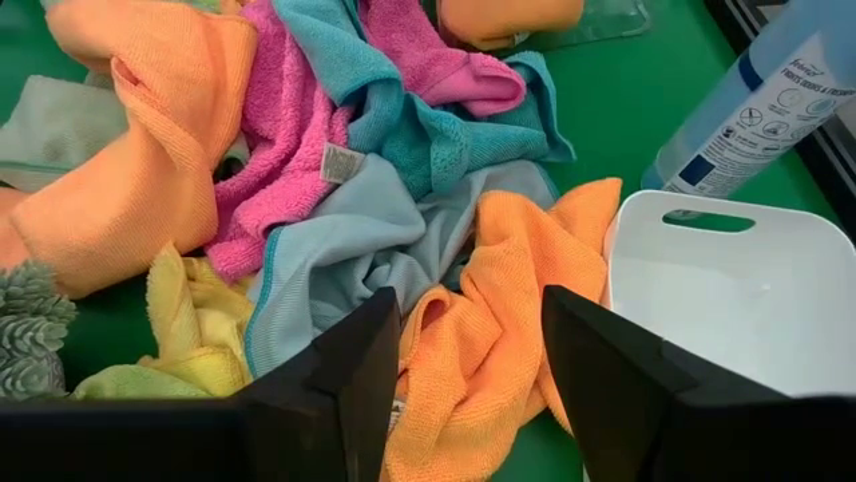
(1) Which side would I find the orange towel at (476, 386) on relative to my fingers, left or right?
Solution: Right.
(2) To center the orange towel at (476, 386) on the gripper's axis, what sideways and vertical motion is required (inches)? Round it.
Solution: 1 inch to the right; 4 inches down.
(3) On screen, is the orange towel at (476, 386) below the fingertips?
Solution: Yes.
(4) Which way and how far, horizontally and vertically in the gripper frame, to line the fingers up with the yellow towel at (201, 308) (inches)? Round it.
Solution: The gripper should go 6 inches to the left and 3 inches down.
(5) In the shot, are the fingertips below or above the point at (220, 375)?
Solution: In the shot, the fingertips are above the point at (220, 375).
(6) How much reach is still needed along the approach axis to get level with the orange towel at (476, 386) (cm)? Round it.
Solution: 10 centimetres.
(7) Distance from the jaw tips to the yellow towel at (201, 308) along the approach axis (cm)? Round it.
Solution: 15 centimetres.
